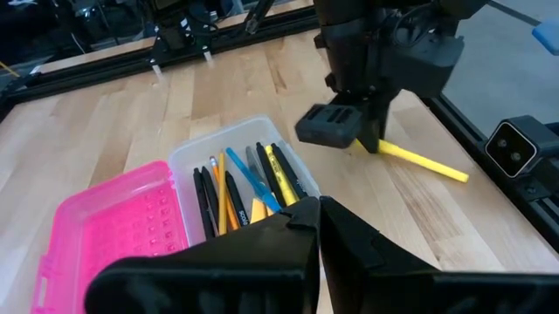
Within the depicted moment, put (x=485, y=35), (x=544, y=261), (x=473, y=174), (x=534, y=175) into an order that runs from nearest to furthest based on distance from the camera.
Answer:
(x=544, y=261)
(x=534, y=175)
(x=473, y=174)
(x=485, y=35)

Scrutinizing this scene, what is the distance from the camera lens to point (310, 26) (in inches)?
22.82

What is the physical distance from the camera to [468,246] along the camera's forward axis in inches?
9.73

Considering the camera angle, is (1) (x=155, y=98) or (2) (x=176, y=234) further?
(1) (x=155, y=98)

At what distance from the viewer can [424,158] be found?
1.015ft

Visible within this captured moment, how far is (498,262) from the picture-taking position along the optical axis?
0.235 m

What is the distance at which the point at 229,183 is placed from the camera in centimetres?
32.5

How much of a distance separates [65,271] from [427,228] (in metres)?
0.358

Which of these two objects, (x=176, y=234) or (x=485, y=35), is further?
(x=485, y=35)

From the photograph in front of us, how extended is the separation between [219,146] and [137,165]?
0.415 ft

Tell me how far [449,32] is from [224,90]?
35.1 centimetres

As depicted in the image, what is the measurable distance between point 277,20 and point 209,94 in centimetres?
25.0

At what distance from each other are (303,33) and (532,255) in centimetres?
51.3

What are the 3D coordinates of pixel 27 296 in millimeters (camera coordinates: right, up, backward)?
(-258, -139, -284)

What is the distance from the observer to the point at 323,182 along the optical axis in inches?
12.58

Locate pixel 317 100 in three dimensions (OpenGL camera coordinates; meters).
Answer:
(0.053, 0.089, -0.423)

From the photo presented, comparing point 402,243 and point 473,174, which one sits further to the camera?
point 473,174

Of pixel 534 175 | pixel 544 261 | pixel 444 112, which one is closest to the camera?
pixel 544 261

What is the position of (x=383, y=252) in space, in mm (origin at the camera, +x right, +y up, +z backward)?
(23, -21, -64)

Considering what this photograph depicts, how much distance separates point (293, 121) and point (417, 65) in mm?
198

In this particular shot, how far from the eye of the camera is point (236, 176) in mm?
341

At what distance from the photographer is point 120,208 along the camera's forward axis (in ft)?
1.113

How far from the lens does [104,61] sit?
0.612 meters
